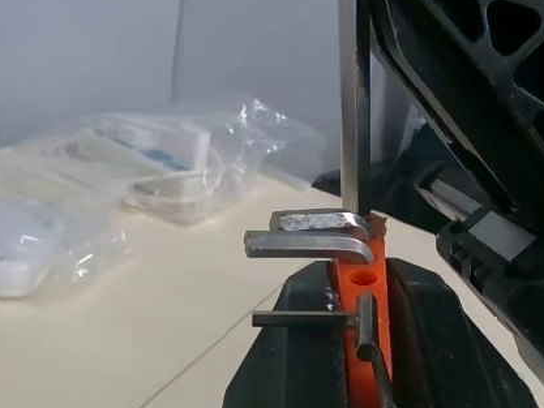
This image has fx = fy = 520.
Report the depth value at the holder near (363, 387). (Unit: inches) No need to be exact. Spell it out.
Three inches.
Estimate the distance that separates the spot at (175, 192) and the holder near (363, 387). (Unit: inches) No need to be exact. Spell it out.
Twenty-one inches.
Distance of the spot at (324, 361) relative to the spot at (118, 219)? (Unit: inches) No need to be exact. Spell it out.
Nineteen inches.
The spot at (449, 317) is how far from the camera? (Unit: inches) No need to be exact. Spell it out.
Three inches.
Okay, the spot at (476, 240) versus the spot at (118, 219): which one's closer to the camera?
The spot at (476, 240).
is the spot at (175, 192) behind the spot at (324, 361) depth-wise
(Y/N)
Y.
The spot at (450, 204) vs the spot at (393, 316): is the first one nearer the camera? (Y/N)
N.
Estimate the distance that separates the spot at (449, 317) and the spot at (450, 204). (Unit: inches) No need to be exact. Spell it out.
Two inches.
